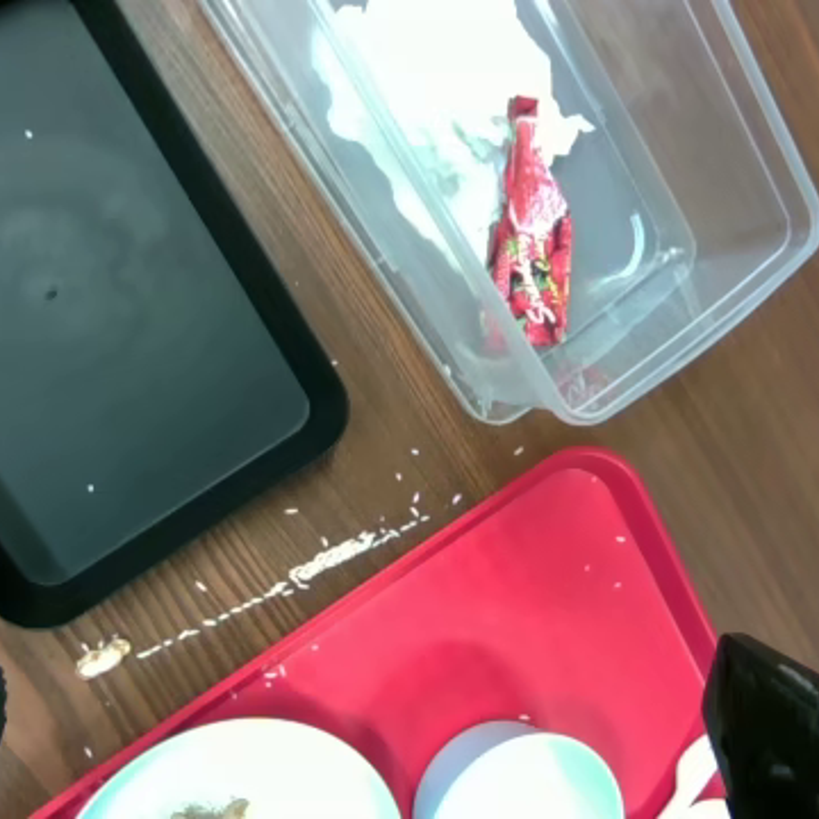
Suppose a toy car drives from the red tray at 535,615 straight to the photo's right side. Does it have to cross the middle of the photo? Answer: no
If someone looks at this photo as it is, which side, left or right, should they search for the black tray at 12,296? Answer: left
